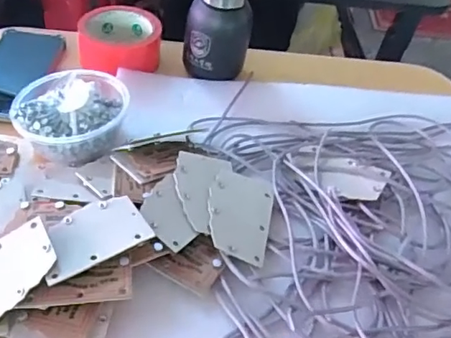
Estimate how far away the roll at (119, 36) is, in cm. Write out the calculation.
Endpoints: (77, 38), (161, 38)
Physical size ≈ 10.1 cm
Size in the image = 161 - 77 = 84 px
Focal length ≈ 530 px
Depth = focal length * physical size / size in the image = 530 * 10.1 / 84 = 63.7 cm
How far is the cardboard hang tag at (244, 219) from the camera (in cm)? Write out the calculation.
Endpoints: (241, 174), (242, 260)
Physical size ≈ 7.2 cm
Size in the image = sqrt((242 - 241)^2 + (260 - 174)^2) = 86 px
Depth = focal length * physical size / size in the image = 530 * 7.2 / 86 = 44.4 cm
